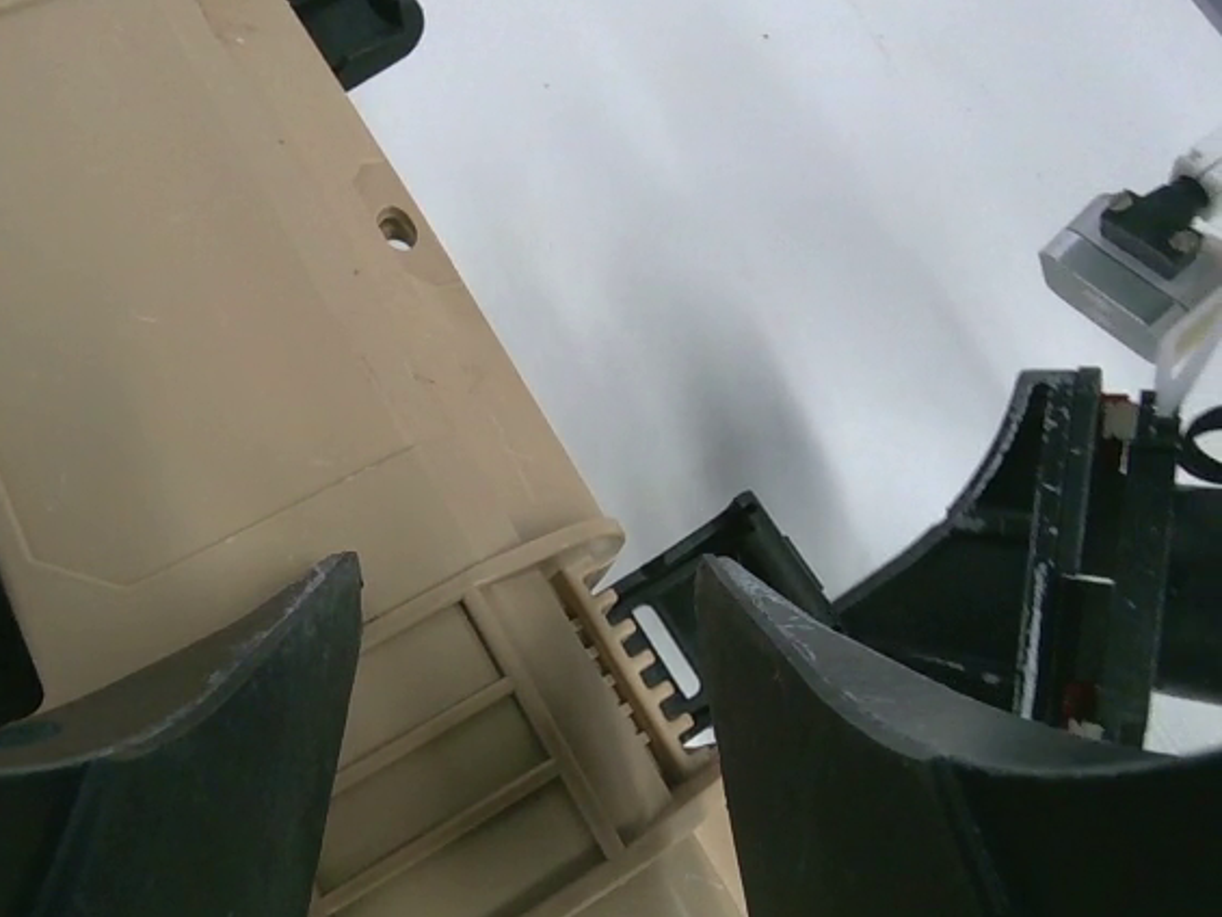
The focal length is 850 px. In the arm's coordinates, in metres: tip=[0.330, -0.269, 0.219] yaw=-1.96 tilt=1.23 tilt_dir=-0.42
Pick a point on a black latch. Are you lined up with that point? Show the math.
Black latch: at (360, 9)
Spot straight below the gripper: (524, 595)
Offset right in the picture ≈ -0.053 m
Offset up in the picture ≈ 0.217 m
Picture right, in the arm's axes = (cos(yaw), sin(yaw)) = (cos(-1.96), sin(-1.96)) = (-0.379, -0.925)
Picture up, in the arm's axes = (-sin(yaw), cos(yaw)) = (0.925, -0.379)
Move = offset right · picture right + offset up · picture up = -0.053 · (-0.379, -0.925) + 0.217 · (0.925, -0.379) = (0.221, -0.033) m
New position = tip + move = (0.330, -0.269) + (0.221, -0.033) = (0.551, -0.302) m
Distance to move = √(0.221² + (-0.033)²) = 0.223 m
Lined up (within 0.02 m)? 0.223 ≥ 0.02, so no
